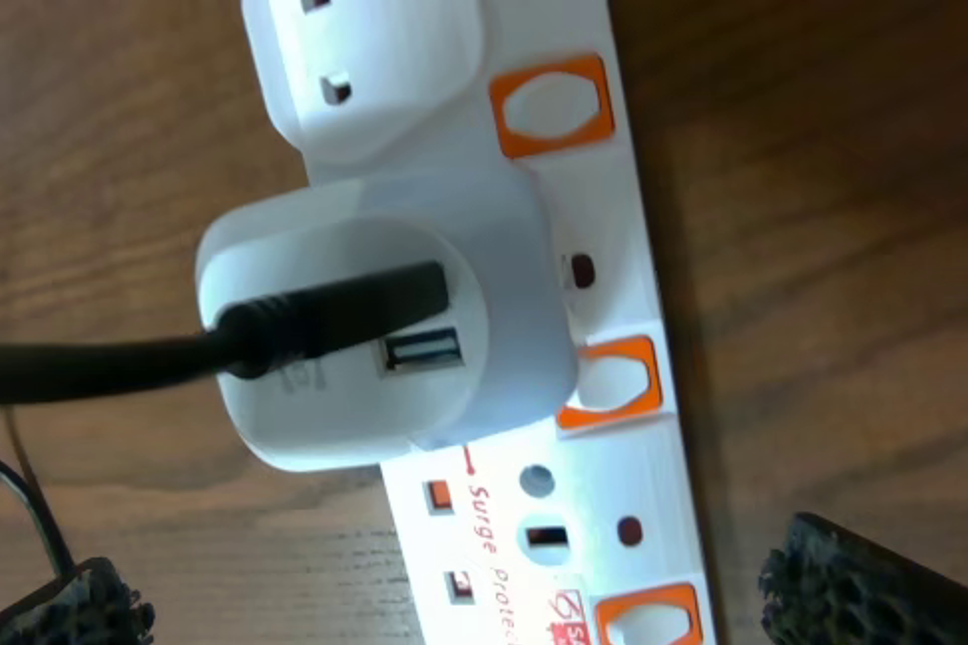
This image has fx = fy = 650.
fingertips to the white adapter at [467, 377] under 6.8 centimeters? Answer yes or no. Yes.
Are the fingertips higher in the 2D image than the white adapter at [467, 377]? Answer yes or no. No.
